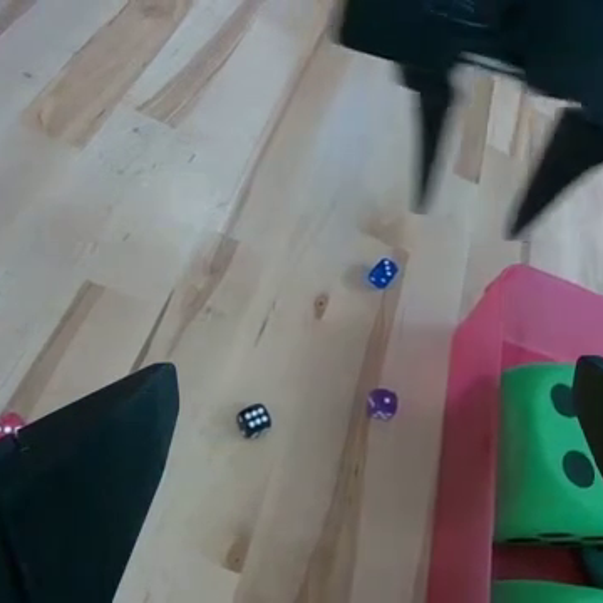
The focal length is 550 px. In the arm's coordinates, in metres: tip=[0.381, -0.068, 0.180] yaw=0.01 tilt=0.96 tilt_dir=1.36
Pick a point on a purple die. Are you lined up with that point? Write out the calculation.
Purple die: pixel (382, 402)
Where the gripper would land if it went straight down: (240, 540)
Offset right in the picture: about 0.072 m
Offset up in the picture: about 0.073 m
Picture right, in the arm's axes = (cos(yaw), sin(yaw)) = (cos(0.01), sin(0.01)) = (1.000, 0.010)
Picture up, in the arm's axes = (-sin(yaw), cos(yaw)) = (-0.010, 1.000)
Move = offset right * picture right + offset up * picture up = 0.072 * (1.000, 0.010) + 0.073 * (-0.010, 1.000) = (0.071, 0.074) m
Target = tip + move = (0.381, -0.068) + (0.071, 0.074) = (0.452, 0.006) m
Distance to move = sqrt(0.071^2 + 0.074^2) = 0.103 m
Lined up (within 0.02 m)? 0.103 >= 0.02, so no
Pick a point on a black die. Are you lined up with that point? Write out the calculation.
Black die: pixel (252, 419)
Where the gripper would land if it went straight down: (240, 540)
Offset right in the picture: about -0.001 m
Offset up in the picture: about 0.055 m
Picture right, in the arm's axes = (cos(yaw), sin(yaw)) = (cos(0.01), sin(0.01)) = (1.000, 0.010)
Picture up, in the arm's axes = (-sin(yaw), cos(yaw)) = (-0.010, 1.000)
Move = offset right * picture right + offset up * picture up = -0.001 * (1.000, 0.010) + 0.055 * (-0.010, 1.000) = (-0.002, 0.055) m
Target = tip + move = (0.381, -0.068) + (-0.002, 0.055) = (0.379, -0.013) m
Distance to move = sqrt((-0.002)^2 + 0.055^2) = 0.055 m
Lined up (within 0.02 m)? 0.055 >= 0.02, so no
